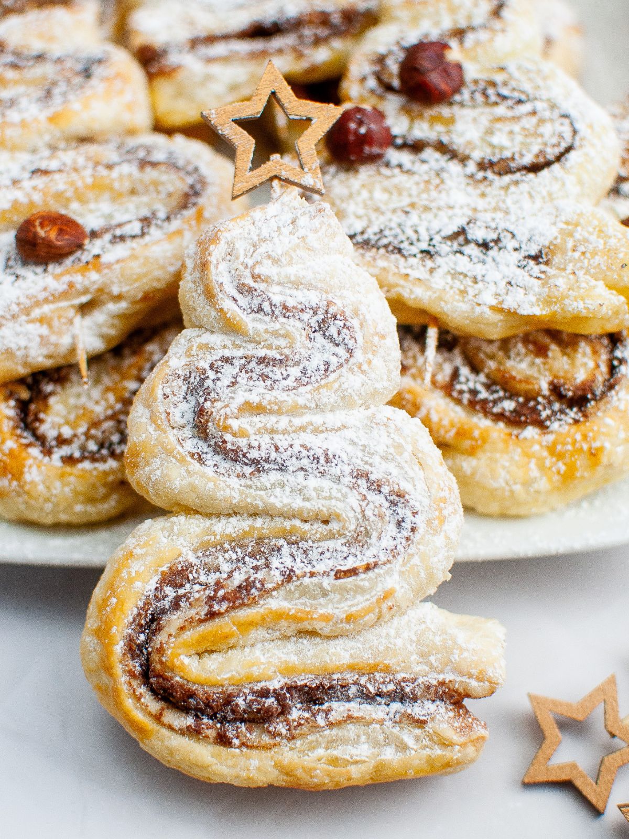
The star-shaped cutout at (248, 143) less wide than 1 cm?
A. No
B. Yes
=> A. No
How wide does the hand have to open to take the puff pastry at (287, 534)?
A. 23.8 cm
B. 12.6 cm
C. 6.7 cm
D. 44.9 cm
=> C. 6.7 cm
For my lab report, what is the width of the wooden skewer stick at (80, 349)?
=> 0.2 cm
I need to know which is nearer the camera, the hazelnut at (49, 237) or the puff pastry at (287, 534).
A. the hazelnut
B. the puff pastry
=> B. the puff pastry
